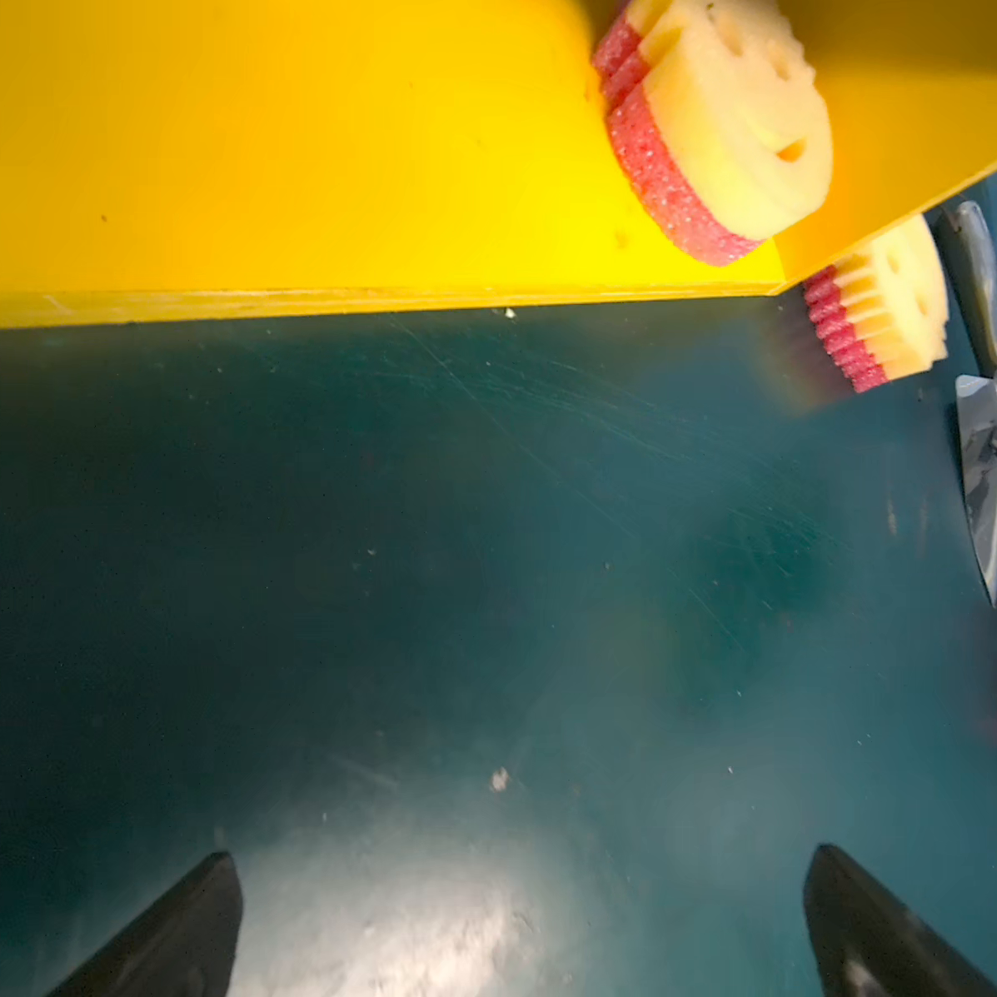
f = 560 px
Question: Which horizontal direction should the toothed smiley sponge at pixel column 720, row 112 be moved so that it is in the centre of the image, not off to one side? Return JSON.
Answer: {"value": "left"}

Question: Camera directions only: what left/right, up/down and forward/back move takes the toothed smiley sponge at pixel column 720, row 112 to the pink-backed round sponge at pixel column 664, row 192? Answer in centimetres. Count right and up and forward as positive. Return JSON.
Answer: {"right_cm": -1.3, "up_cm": -1.1, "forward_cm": 2.3}

